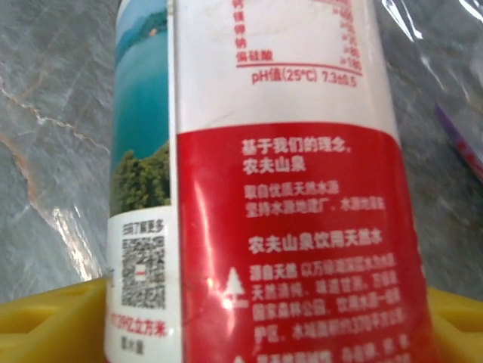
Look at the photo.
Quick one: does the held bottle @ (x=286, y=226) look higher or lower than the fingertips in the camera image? Higher.
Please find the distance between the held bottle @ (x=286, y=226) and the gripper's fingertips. 49 mm.
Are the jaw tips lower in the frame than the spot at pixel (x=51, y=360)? No.
